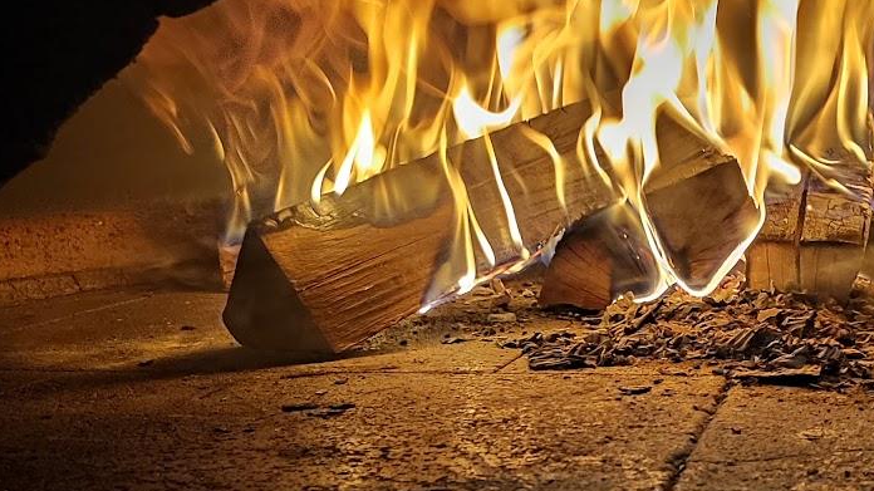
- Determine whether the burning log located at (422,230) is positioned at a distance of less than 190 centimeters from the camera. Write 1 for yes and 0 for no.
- 1
